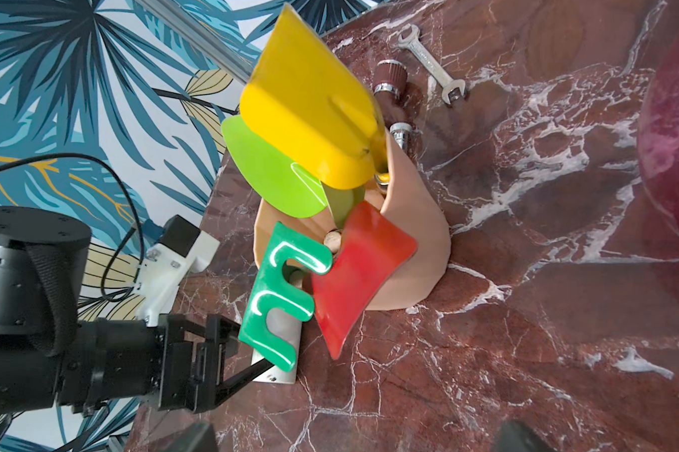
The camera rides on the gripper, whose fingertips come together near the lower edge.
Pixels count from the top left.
- the yellow plastic scoop at (308, 106) distance along gripper axis: 12 centimetres
- fingertip centering move for the yellow plastic scoop at (308, 106): 2 centimetres to the left; 7 centimetres up
- tool-frame move to the silver metal wrench at (431, 66): 8 centimetres to the right; 9 centimetres up; 36 centimetres forward
- the red square plastic shovel at (356, 284) vs the dark green plastic rake at (283, 294) closer to fingers: the red square plastic shovel
